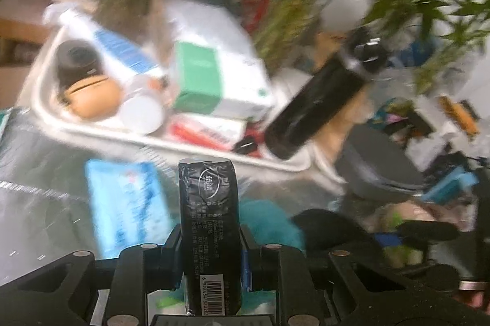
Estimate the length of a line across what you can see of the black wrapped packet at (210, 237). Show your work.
True span: about 2.3 cm
Edges: (181, 239), (240, 236)
Span in pixels = sqrt((240 - 181)^2 + (239 - 236)^2) = 59 px
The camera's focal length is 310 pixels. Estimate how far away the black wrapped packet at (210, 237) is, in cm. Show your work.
Depth = focal length * true span / span in pixels = 310 * 2.3 / 59 = 12.1 cm
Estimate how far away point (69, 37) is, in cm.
38.9
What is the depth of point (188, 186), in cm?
12.2
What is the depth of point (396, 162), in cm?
51.2
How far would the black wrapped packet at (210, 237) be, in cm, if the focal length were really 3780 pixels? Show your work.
Depth = focal length * true span / span in pixels = 3780 * 2.3 / 59 = 147.4 cm
